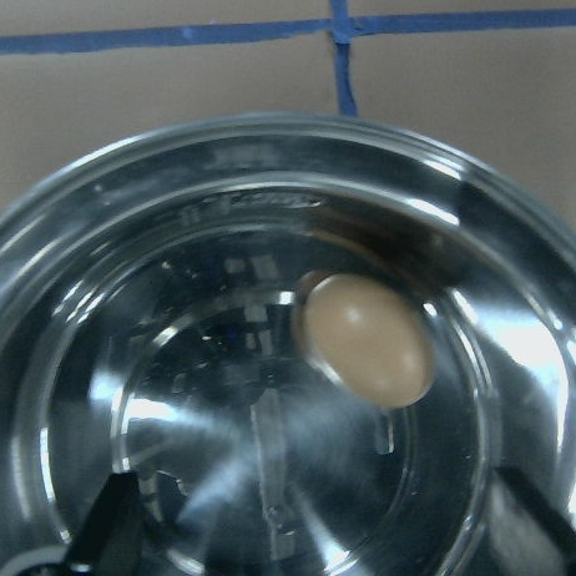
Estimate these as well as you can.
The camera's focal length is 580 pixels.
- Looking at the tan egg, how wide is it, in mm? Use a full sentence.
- The true width of the tan egg is 60 mm.
